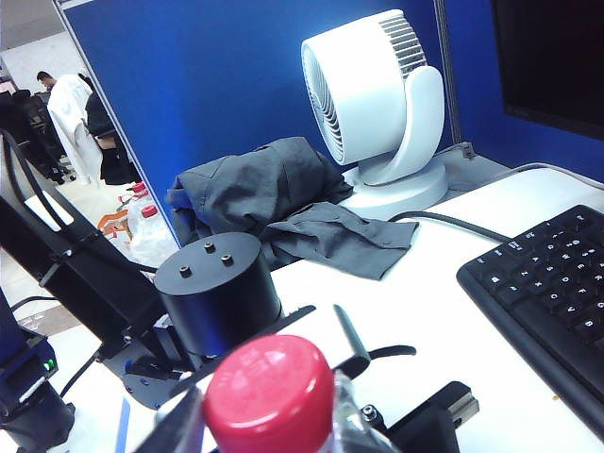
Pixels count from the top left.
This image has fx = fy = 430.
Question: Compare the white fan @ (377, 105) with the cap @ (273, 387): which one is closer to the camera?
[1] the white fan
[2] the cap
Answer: 2

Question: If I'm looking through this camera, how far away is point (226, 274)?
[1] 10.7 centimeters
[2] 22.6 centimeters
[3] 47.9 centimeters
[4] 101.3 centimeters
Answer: 2

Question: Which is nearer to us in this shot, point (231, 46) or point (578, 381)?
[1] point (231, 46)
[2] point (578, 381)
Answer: 2

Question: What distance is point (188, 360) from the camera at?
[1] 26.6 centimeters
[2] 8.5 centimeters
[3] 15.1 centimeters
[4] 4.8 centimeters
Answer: 1

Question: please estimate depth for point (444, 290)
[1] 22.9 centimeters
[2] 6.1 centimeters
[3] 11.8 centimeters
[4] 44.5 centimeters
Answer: 4

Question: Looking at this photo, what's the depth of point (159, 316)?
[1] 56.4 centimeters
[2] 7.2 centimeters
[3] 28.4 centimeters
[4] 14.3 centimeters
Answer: 3

